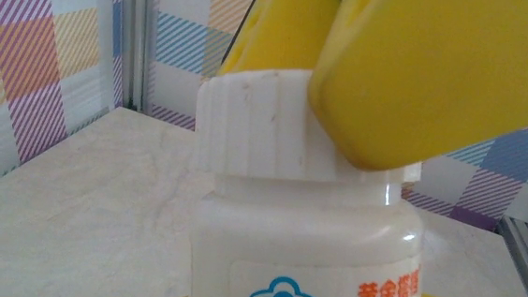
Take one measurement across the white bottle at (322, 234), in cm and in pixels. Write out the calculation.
True size ≈ 3.4 cm
Edge pixels: (195, 231), (420, 237)
Size in pixels = √((420 − 195)² + (237 − 231)²) = 225 px
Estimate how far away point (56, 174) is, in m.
0.47
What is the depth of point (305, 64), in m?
0.09
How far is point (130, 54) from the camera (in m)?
0.64
